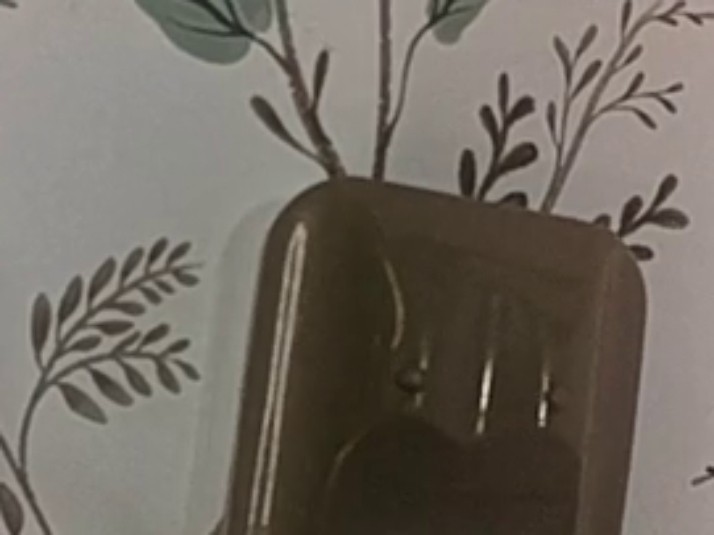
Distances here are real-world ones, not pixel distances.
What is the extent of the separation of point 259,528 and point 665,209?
0.080 metres

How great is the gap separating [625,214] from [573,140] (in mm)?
14

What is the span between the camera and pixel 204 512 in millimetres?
110

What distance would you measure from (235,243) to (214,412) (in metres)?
0.022

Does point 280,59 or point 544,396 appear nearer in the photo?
point 544,396

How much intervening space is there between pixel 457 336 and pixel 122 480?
1.80 inches

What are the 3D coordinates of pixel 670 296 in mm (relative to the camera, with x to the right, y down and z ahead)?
(48, 4, 132)

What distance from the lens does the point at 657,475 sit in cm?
12.8

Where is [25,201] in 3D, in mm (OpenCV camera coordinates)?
(-42, -9, 110)

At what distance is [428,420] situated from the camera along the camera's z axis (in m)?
0.098

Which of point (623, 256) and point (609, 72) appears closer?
point (623, 256)

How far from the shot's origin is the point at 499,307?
0.333ft

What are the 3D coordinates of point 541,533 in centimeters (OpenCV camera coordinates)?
(2.1, 3.0, 9.7)

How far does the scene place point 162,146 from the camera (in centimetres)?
11.5

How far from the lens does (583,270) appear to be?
0.343 ft

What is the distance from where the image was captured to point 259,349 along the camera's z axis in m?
0.100

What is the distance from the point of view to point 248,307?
0.378 ft

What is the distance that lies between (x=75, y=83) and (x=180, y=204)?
0.022m

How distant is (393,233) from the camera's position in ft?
0.330

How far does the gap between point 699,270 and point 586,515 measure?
0.053 meters

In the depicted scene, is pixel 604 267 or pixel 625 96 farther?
pixel 625 96
